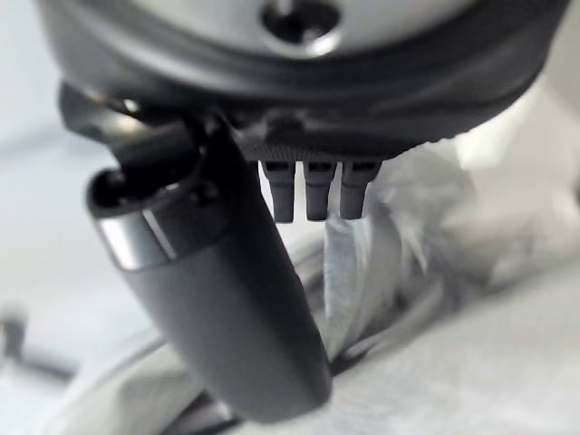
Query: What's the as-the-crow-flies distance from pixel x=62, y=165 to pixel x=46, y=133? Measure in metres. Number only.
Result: 0.028
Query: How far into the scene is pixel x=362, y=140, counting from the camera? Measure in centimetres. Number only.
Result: 6.4
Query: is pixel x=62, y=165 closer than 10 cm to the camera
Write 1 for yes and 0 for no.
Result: 0
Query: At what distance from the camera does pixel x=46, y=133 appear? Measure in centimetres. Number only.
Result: 23.1
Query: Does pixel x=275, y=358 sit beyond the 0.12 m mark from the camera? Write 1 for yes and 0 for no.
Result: 0
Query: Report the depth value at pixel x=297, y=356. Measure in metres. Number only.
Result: 0.090
